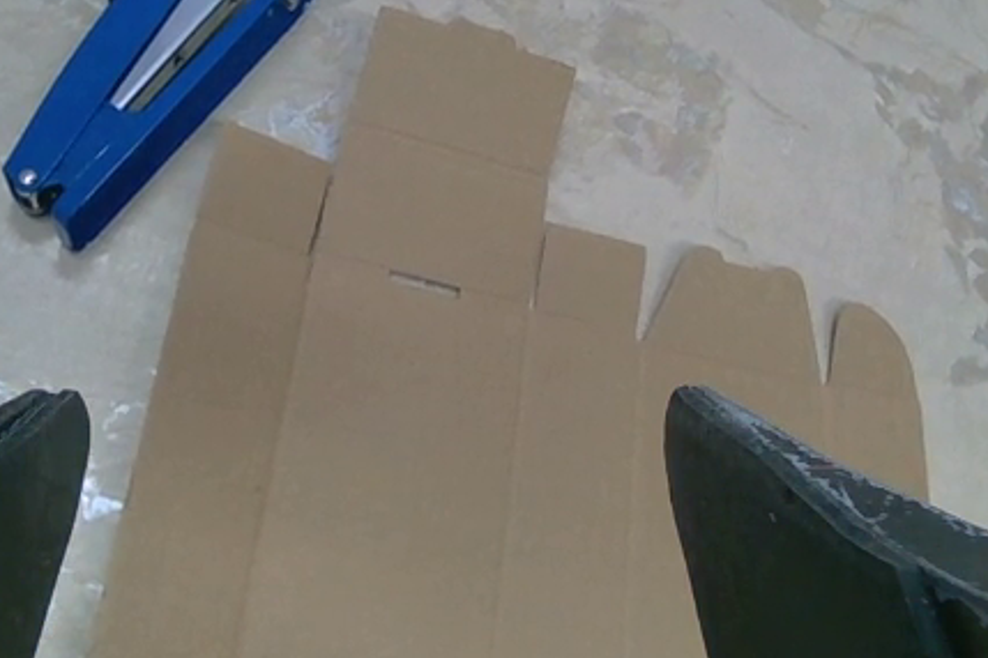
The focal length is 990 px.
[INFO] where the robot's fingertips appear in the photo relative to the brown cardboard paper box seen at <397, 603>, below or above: above
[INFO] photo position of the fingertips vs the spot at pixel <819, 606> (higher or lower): higher
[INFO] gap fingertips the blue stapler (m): 0.27
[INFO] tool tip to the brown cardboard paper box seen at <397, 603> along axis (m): 0.06
